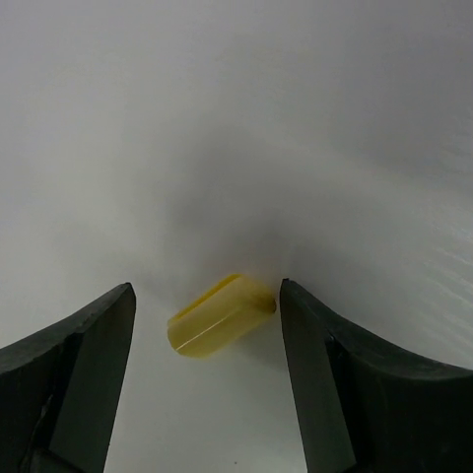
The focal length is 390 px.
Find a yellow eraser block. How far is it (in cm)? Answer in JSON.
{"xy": [239, 303], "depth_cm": 14.3}
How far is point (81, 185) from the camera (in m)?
0.19
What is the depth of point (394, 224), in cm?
13.2
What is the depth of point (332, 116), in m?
0.14
